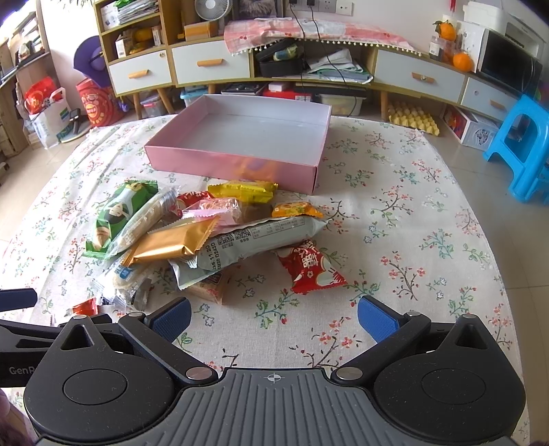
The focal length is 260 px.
Please identify which of the spot at pixel (128, 91) and the spot at pixel (429, 223) is nearest the camera.
the spot at pixel (429, 223)
Measure how far the spot at pixel (128, 91) and the spot at pixel (237, 34) are from each other.
64.5 centimetres
which is deeper the spot at pixel (377, 333) or the spot at pixel (237, 34)
the spot at pixel (237, 34)
What is the distance between the spot at pixel (377, 333) and the spot at pixel (392, 238), measured point to point?
19.4 centimetres
What distance separates the spot at pixel (346, 142) from the camera?
39.5 centimetres
The spot at pixel (274, 68) and the spot at pixel (392, 238): which one is nearer to the camera?
the spot at pixel (392, 238)
